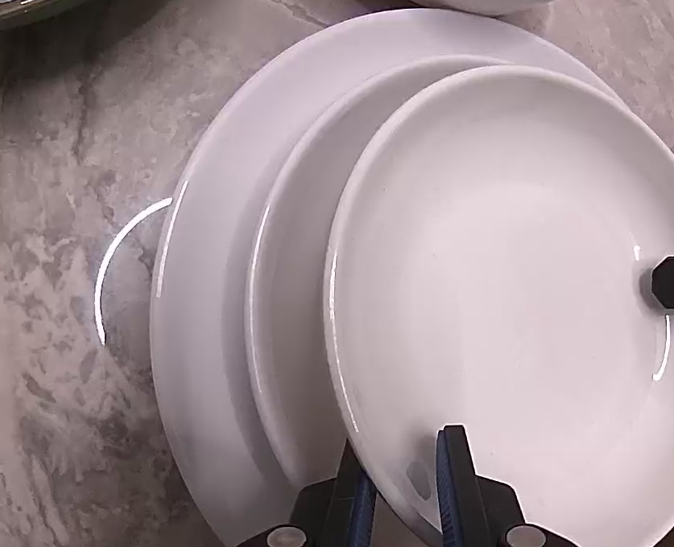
- Which is nearest the camera out of the large plate at 205,252 and the small plate at 505,284? Format: JSON
- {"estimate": "large plate"}
- Which is nearest the camera out of the spot at pixel 80,321 and the spot at pixel 282,506? Format: JSON
- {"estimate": "spot at pixel 282,506"}
- Which is nearest the camera out of the medium plate at 295,252 and the spot at pixel 471,489? Format: JSON
- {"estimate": "spot at pixel 471,489"}
